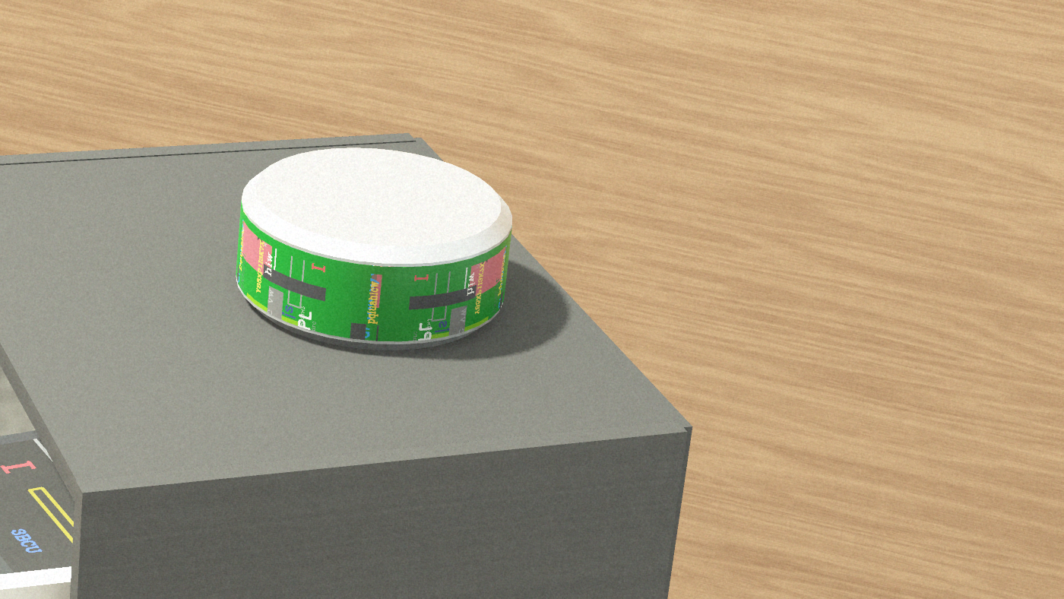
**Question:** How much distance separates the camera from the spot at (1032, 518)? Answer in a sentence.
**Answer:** Looking through the camera, the spot at (1032, 518) is about 2.935 m away.

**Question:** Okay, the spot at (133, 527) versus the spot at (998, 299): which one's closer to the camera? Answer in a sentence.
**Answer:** Looking at the spot at (133, 527) and the spot at (998, 299), what sits nearer the lens is the spot at (133, 527).

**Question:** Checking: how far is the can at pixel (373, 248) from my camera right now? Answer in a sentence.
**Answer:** The scene depth at the can at pixel (373, 248) is 0.905 m.

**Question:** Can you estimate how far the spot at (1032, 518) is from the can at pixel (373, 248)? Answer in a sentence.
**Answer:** The distance of the can at pixel (373, 248) from the spot at (1032, 518) is about 2.111 m.

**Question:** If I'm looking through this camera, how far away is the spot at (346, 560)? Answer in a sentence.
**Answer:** From where the picture was taken, the spot at (346, 560) is about 0.864 m away.

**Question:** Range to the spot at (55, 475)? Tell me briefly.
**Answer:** The spot at (55, 475) is at a depth of 0.958 m.

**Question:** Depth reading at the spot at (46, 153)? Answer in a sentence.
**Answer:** The spot at (46, 153) appears at a camera distance of 1.031 m.

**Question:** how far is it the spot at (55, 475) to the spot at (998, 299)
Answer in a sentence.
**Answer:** Measured in 3D, the distance from the spot at (55, 475) to the spot at (998, 299) is 1.992 m.

